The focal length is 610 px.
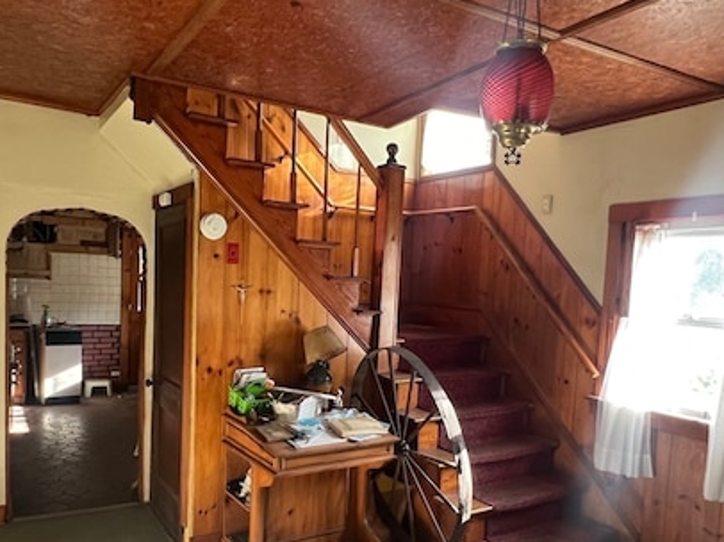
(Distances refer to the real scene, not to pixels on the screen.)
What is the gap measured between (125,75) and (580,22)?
2.12 meters

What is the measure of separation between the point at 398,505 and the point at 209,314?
1553 millimetres

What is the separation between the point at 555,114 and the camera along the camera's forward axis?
3644mm

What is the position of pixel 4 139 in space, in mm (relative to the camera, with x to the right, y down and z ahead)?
(-2134, -772, 3664)

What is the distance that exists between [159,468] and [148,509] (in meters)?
0.34

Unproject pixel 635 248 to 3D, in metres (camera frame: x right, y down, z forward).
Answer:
(1.54, -0.12, 3.49)

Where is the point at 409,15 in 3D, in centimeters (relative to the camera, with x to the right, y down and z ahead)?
(17, -91, 228)

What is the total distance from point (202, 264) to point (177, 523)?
155 centimetres

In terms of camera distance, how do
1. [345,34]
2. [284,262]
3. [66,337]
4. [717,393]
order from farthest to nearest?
[66,337] → [284,262] → [717,393] → [345,34]

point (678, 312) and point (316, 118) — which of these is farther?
point (316, 118)

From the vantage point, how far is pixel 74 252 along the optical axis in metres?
7.96

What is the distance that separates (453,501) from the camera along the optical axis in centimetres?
311

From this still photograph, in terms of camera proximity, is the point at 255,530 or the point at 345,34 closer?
the point at 345,34

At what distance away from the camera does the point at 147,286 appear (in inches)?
166

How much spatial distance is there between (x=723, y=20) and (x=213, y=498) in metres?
3.26

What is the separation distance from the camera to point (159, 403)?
3936mm

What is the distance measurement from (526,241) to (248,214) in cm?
199

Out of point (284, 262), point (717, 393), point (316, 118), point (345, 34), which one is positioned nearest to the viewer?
point (345, 34)

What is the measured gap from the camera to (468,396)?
13.1 ft

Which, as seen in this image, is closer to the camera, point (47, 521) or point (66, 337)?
point (47, 521)

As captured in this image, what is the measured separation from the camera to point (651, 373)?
11.0 ft

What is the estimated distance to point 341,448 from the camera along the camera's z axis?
9.67 feet

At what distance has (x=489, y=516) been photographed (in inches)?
129
